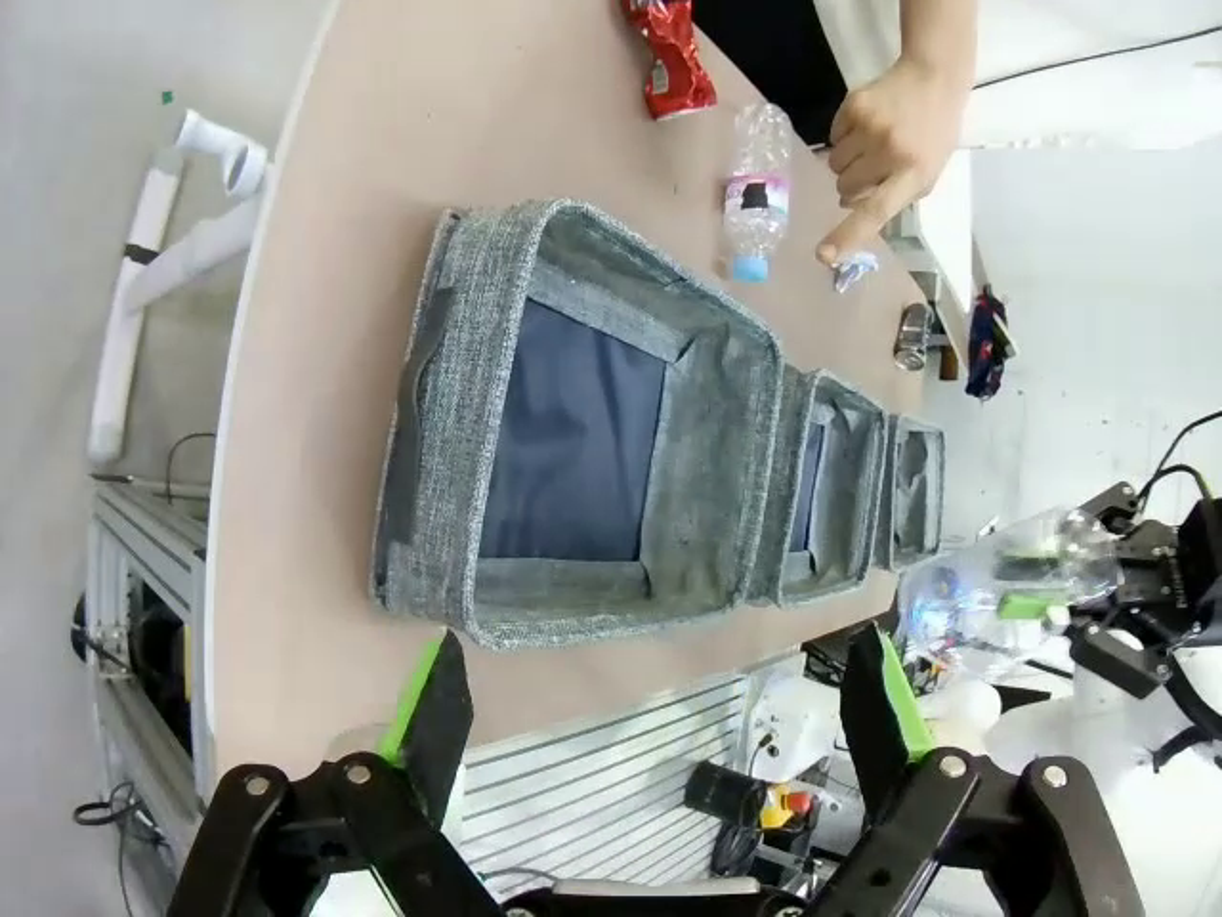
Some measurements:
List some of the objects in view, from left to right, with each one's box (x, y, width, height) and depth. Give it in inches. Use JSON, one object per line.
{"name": "white pipe", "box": [88, 149, 95, 315], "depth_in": 32.1}
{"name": "gray fabric storage basket", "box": [370, 201, 413, 447], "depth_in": 21.7}
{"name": "red snack bag", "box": [621, 0, 95, 120], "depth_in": 18.5}
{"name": "clear plastic bottle", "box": [724, 103, 70, 178], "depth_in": 22.2}
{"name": "gray fabric storage basket", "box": [750, 367, 136, 239], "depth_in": 32.5}
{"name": "crumpled plastic wrapper", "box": [832, 252, 48, 42], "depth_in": 32.0}
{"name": "gray fabric storage basket", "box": [874, 416, 71, 155], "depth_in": 43.1}
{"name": "metal can", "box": [894, 302, 38, 71], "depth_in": 41.2}
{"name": "clear plastic bag", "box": [899, 510, 222, 170], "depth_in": 13.0}

